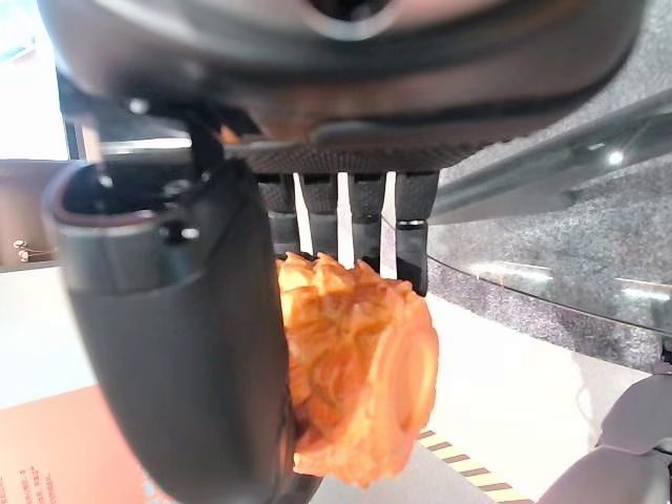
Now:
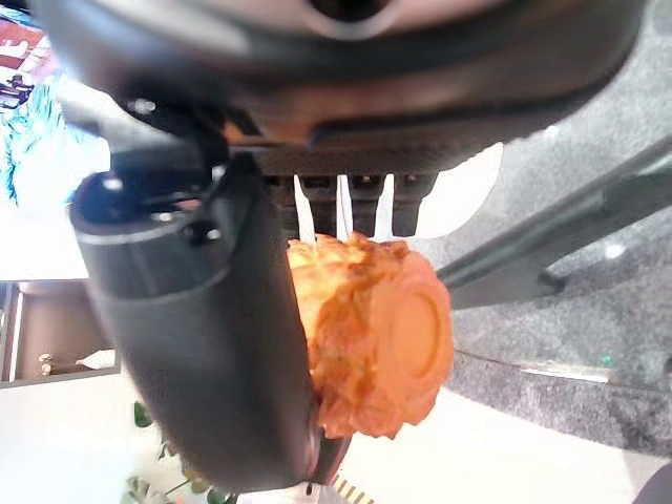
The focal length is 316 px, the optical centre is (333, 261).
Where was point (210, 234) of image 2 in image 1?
moved
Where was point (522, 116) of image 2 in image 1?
on the gripper
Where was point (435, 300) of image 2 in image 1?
moved
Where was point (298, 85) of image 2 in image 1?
on the gripper
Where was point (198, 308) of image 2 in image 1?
on the gripper
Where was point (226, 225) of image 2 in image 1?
moved
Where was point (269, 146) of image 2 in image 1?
on the gripper
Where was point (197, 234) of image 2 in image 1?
on the gripper
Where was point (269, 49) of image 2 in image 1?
on the gripper
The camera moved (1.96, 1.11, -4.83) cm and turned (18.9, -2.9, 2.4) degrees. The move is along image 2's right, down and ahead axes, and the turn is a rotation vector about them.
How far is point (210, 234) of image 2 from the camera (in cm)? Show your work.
Match in image 1: it moved, so can't triangulate
Depth ≈ 5.1 cm
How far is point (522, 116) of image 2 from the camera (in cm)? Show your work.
Match in image 1: it moves with the camera, so can't triangulate
Depth ≈ 5.5 cm
